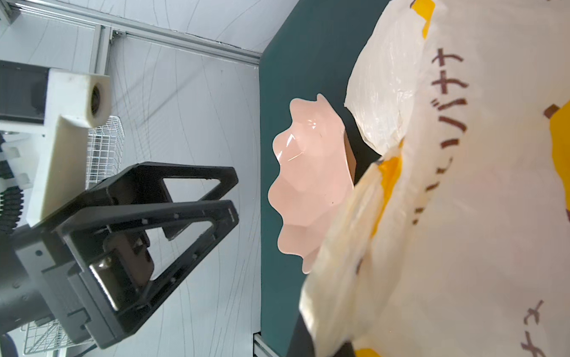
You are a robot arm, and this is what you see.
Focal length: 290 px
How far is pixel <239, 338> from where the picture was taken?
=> Depth: 766 millimetres.
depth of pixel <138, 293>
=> Roughly 194 millimetres.
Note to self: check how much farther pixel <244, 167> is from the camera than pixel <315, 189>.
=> 317 millimetres, approximately.
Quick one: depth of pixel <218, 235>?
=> About 209 millimetres from the camera.
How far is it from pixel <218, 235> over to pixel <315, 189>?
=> About 323 millimetres.
